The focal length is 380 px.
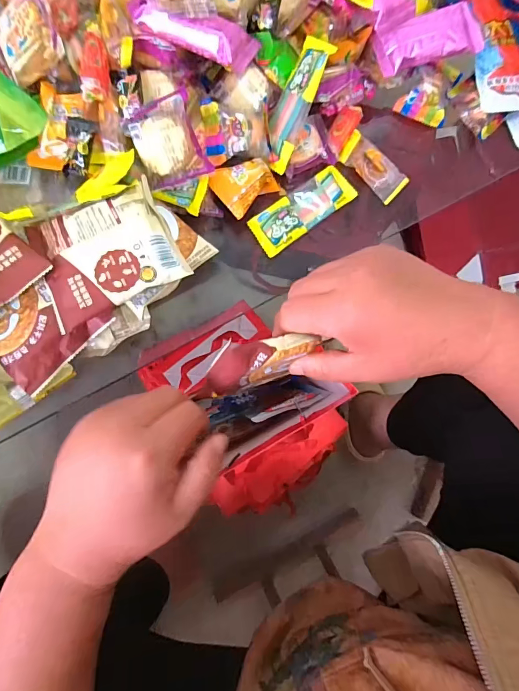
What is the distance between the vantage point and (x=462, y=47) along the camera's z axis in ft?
1.134

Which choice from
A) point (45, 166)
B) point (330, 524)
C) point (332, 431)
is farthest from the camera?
point (330, 524)

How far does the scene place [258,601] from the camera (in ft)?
2.354

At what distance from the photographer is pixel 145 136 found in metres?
0.289

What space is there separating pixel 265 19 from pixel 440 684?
46.4 cm

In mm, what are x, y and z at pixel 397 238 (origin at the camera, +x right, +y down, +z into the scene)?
(307, -238, 850)

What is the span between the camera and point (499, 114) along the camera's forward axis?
36.7 centimetres

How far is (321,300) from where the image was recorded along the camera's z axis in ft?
0.798

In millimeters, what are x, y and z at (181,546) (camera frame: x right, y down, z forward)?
(-156, 402, 764)

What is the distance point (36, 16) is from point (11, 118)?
0.069m

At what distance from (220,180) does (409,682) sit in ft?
1.239

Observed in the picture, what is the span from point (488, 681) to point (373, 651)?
87mm

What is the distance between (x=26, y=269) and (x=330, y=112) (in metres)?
0.298

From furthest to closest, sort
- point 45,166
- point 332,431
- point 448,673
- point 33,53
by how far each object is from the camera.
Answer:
point 332,431
point 45,166
point 33,53
point 448,673

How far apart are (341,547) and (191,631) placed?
0.321 m

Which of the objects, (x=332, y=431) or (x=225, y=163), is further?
(x=332, y=431)

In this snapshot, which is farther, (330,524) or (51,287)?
(330,524)

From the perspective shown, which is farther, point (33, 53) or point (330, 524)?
point (330, 524)

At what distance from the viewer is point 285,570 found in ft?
2.474

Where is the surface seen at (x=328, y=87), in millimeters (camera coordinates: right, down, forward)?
(61, -228, 338)

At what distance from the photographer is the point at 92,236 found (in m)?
0.288

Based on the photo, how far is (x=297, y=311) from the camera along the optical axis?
25.3 cm

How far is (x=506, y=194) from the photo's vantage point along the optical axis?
2.615 feet
